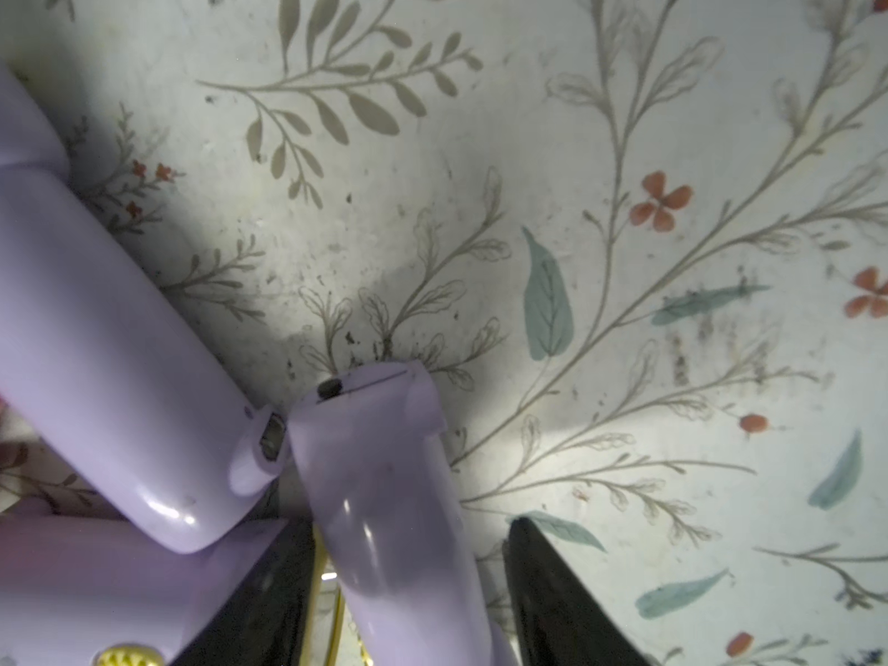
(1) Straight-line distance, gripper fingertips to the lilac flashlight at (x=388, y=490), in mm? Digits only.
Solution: 19
